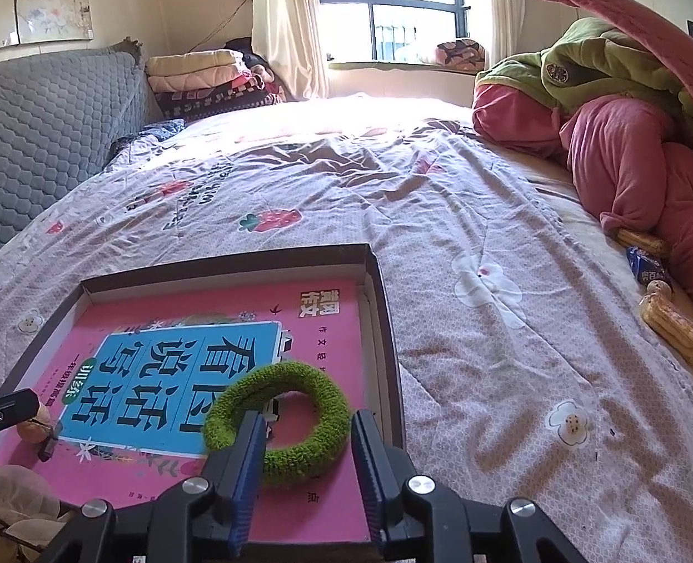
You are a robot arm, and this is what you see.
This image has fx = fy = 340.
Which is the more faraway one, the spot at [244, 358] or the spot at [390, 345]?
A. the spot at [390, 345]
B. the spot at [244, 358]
B
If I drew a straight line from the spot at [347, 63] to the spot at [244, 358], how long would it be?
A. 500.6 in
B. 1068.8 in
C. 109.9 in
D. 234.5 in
C
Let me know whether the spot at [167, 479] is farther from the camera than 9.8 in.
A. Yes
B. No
B
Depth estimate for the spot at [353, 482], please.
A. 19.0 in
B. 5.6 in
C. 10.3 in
B
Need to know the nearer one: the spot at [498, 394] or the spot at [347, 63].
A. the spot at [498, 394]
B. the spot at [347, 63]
A
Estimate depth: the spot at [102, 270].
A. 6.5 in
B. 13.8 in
B
